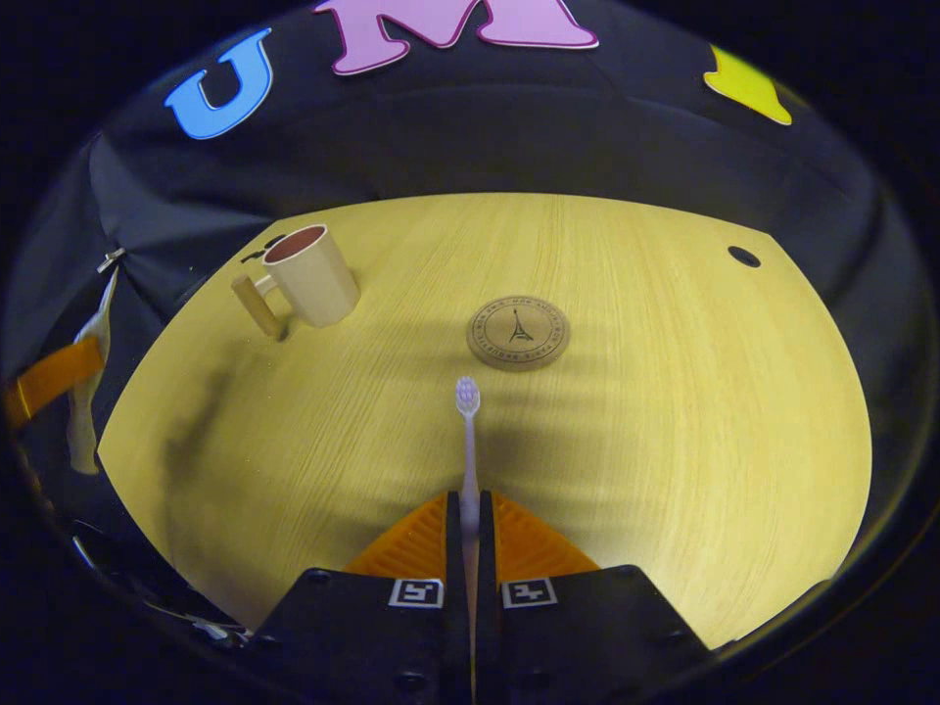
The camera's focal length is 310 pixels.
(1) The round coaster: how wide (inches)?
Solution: 3.7 inches
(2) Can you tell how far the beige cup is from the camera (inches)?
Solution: 10.4 inches
